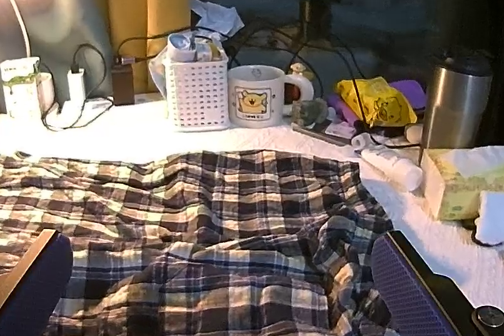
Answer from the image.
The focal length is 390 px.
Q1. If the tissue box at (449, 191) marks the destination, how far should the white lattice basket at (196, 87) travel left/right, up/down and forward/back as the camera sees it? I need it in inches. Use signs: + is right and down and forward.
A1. 11.2, 5.1, -8.9

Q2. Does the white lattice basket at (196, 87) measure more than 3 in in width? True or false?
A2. True.

